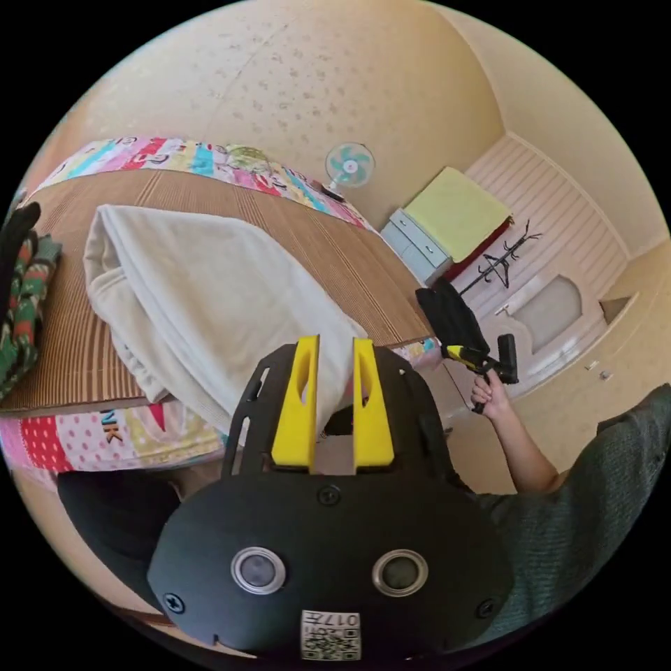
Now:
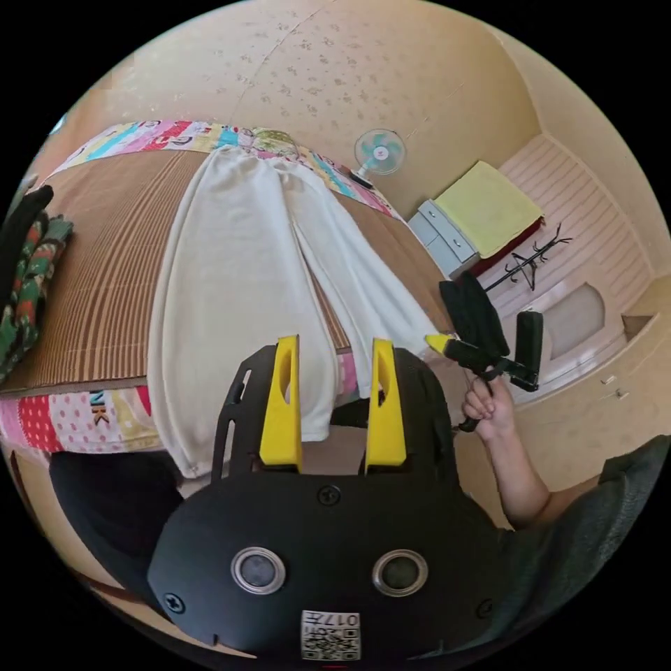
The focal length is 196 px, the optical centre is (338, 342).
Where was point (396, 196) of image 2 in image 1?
[367, 207]
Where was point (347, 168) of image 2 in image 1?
[318, 183]
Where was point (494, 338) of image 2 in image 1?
[474, 339]
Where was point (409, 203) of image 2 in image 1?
[380, 214]
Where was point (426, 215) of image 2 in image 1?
[397, 224]
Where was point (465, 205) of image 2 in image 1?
[435, 212]
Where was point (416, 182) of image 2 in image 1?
[387, 193]
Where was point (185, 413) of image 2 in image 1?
[188, 428]
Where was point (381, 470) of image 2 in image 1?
on the gripper
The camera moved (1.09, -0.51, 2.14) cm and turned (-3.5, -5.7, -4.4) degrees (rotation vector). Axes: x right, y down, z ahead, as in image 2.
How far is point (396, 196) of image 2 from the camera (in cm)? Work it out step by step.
Match in image 1: (367, 207)
Lens distortion: too large to triangulate
Depth by eye ≈ 145.8 cm
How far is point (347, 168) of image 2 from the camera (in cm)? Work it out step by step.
Match in image 1: (318, 183)
Lens distortion: too large to triangulate
Depth by eye ≈ 112.0 cm
